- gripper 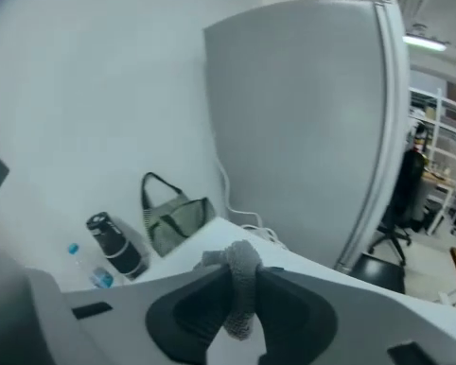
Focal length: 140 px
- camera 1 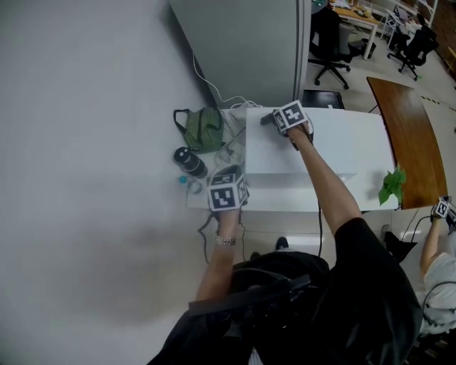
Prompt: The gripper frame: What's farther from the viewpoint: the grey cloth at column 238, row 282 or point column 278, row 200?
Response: point column 278, row 200

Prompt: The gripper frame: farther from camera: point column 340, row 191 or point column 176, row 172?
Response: point column 176, row 172

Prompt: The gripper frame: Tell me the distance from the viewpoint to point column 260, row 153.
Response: roughly 18.3 inches

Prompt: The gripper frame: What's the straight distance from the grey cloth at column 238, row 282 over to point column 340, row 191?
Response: roughly 17.1 inches

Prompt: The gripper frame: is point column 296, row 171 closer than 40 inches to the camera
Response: yes

